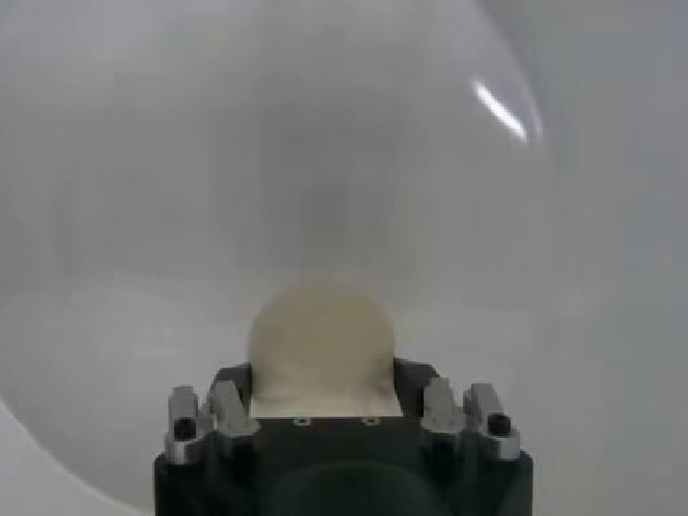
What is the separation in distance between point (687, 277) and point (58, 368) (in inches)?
16.35

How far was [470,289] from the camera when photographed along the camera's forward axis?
0.294 meters

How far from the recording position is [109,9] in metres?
0.210

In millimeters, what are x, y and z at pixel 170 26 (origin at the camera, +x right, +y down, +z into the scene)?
(-84, -112, 225)

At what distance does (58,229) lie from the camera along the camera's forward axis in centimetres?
21.9

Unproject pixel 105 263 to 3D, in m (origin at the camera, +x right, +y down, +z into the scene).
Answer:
(-0.120, 0.003, 0.230)

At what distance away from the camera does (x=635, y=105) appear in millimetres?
335

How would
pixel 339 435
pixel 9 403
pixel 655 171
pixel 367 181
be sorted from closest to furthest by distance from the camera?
pixel 339 435
pixel 9 403
pixel 367 181
pixel 655 171

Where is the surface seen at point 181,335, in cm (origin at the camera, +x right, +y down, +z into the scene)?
(-8.6, 4.1, 24.6)

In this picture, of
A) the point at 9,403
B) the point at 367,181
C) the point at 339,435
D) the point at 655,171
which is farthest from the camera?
the point at 655,171

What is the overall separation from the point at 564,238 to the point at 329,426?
0.233m

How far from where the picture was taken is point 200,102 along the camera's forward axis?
0.785ft

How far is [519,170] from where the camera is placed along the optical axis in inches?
11.24

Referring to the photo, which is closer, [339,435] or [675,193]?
[339,435]

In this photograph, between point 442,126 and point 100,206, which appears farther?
point 442,126

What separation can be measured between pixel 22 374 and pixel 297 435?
0.478ft

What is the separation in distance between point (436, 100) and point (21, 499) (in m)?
0.308

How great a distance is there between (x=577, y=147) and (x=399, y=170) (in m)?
0.129

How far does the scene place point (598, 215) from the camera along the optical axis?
1.093 feet

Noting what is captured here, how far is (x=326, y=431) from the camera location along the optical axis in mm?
158

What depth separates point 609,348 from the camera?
13.70 inches

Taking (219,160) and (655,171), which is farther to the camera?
(655,171)

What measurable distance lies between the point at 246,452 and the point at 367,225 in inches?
6.25
